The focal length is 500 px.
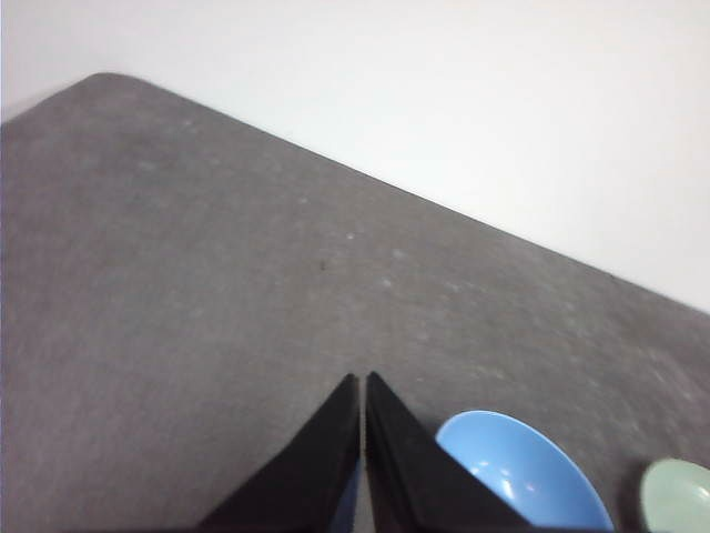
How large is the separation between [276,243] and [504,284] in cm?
32.0

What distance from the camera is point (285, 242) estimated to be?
536 millimetres

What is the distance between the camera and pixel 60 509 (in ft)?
0.86

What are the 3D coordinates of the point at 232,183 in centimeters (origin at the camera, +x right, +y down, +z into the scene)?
(-15.1, -9.6, 58.2)

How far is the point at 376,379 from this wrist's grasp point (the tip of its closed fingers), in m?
0.003

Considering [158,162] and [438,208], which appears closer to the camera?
[158,162]

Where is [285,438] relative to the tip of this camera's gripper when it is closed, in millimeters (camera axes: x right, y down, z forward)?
(-55, 89, 228)

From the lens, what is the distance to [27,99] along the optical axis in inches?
27.19

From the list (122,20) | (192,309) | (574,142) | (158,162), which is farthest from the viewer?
(574,142)

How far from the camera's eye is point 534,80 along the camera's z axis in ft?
2.19

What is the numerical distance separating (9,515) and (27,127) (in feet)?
1.30

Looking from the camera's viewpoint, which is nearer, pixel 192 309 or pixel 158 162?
pixel 192 309

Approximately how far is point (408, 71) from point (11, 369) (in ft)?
1.81

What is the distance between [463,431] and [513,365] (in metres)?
0.19

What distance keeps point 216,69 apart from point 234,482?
545mm

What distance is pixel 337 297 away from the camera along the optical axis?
0.50 metres

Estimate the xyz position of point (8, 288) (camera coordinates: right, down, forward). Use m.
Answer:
(-0.245, 0.014, 0.349)

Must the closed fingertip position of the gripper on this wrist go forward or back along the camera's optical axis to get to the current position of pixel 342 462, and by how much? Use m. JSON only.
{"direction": "back", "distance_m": 0.035}

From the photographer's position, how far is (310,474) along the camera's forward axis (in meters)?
0.08

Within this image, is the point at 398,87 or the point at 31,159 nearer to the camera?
the point at 31,159

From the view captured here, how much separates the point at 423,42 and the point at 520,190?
263mm

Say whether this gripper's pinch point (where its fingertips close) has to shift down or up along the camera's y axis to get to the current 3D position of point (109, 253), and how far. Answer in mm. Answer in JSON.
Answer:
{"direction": "up", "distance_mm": 41}

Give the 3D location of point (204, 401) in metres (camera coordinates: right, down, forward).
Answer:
(-0.109, 0.092, 0.347)

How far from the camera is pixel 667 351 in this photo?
0.73 m

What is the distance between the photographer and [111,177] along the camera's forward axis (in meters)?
0.50

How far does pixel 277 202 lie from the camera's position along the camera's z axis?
0.59 m

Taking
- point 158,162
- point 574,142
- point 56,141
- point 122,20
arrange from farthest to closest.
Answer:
point 574,142 > point 122,20 > point 158,162 > point 56,141
